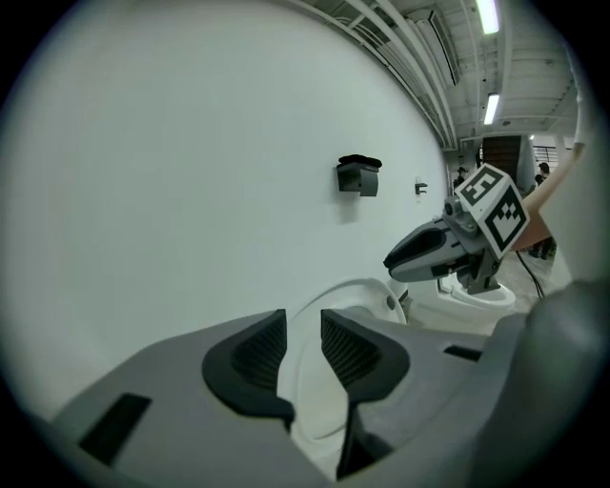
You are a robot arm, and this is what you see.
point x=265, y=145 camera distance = 408 millimeters
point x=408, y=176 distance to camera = 1046 millimeters
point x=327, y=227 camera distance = 571 millimeters
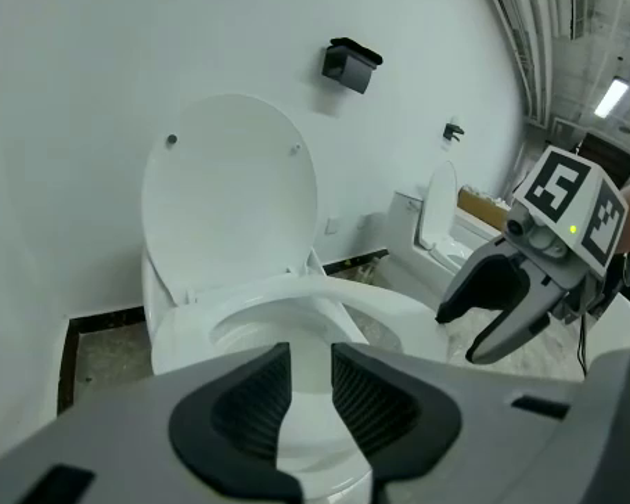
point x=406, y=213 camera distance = 976 millimeters
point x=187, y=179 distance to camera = 324 millimeters
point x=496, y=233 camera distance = 1419 millimeters
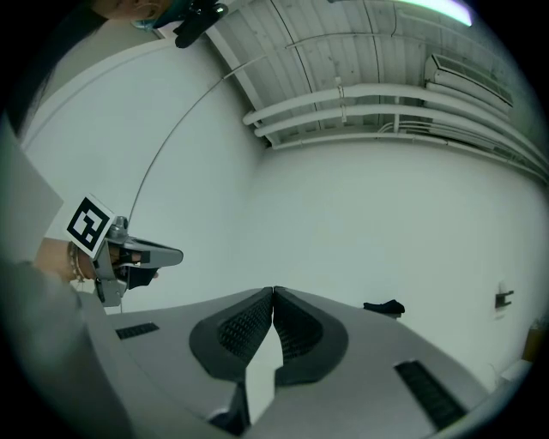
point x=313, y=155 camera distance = 1272 millimeters
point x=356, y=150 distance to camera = 1078 millimeters
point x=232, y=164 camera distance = 1160 millimeters
